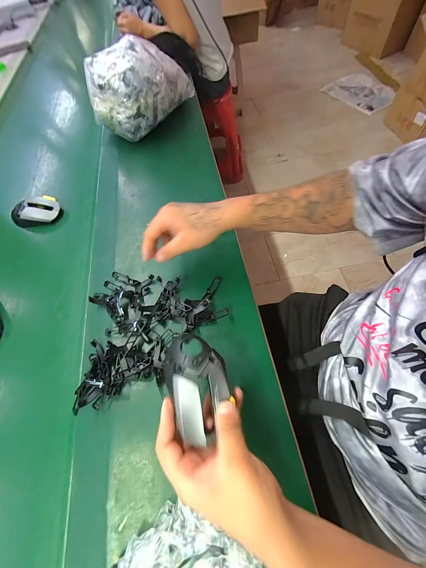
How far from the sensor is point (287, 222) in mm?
377

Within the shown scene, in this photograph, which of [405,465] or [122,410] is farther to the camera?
[122,410]

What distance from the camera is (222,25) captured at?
3.910ft

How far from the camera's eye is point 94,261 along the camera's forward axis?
45.9 centimetres

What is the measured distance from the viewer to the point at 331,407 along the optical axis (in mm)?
351

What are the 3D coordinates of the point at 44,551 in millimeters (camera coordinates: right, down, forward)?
(-206, 327, 293)

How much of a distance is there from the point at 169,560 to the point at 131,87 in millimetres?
810

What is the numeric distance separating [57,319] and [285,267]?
107.4 cm

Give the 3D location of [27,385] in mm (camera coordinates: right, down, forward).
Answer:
(-302, 164, 391)

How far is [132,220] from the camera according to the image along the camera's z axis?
530mm

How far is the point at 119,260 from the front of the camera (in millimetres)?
476

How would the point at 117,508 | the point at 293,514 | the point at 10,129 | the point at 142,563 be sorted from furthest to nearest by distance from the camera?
the point at 10,129, the point at 117,508, the point at 142,563, the point at 293,514

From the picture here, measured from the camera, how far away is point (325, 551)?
20.6 cm

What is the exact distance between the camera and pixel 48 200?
1.773 ft

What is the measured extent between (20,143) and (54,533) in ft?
5.93

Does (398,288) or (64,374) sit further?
(64,374)

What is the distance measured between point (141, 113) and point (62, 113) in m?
0.37

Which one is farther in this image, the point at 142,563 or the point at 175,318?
the point at 175,318

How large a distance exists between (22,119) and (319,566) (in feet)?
6.42

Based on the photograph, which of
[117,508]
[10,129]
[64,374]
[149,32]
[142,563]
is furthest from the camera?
[10,129]

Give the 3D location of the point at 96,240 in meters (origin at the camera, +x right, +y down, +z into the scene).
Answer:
(-0.240, -0.090, 0.493)

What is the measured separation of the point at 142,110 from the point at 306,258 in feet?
3.29

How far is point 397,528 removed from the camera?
332mm
